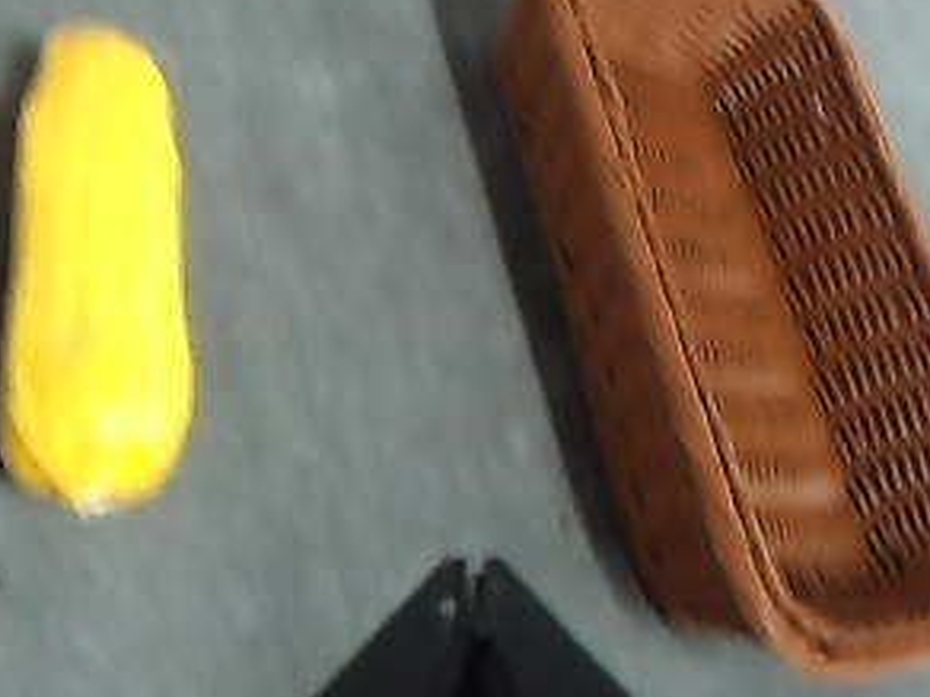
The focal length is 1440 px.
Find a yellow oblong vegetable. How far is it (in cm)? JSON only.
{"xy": [97, 364], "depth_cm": 31.7}
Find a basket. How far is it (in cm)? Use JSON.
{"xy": [816, 488], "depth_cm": 55.1}
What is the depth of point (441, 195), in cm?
48.6
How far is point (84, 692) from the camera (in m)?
0.323
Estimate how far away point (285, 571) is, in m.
0.375
